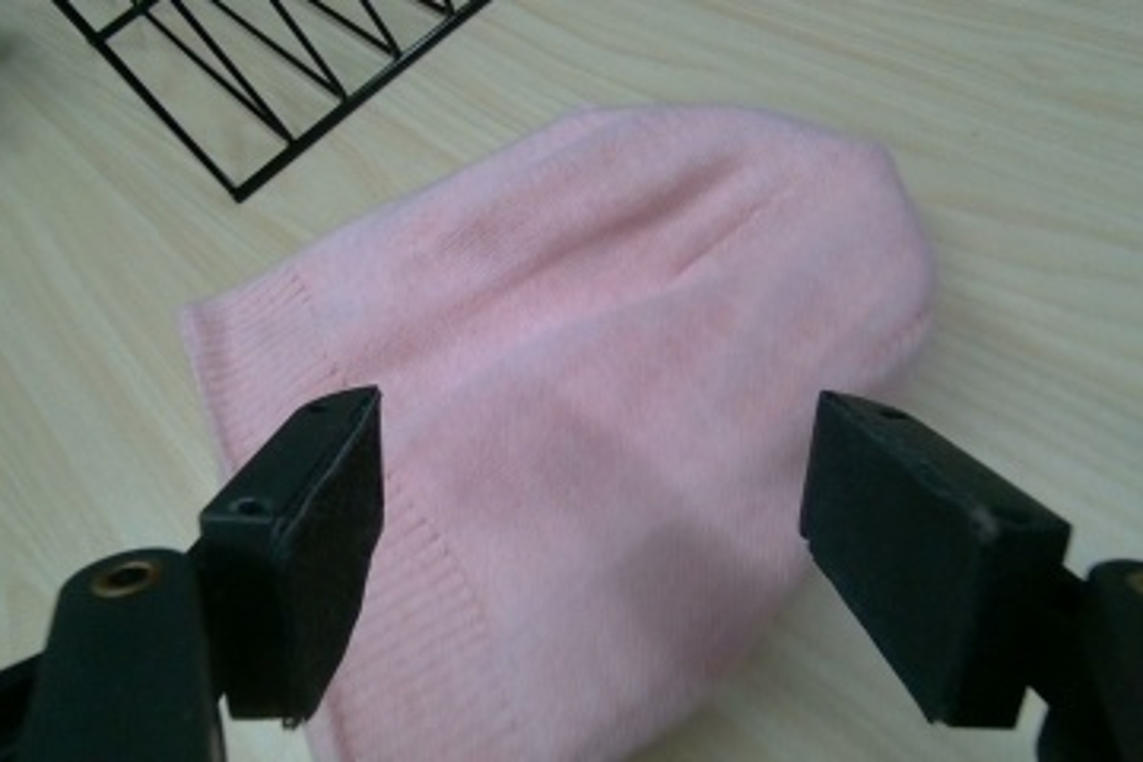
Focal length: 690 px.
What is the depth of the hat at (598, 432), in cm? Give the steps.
Real size: about 15.8 cm
Edge pixels: (507, 151), (689, 710)
Size in pixels = sqrt((689 - 507)^2 + (710 - 151)^2) = 588 px
Distance = focal length * real size / size in pixels = 690 * 15.8 / 588 = 18.5 cm
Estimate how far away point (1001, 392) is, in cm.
18.2
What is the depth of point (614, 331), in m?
0.182
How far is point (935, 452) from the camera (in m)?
0.080
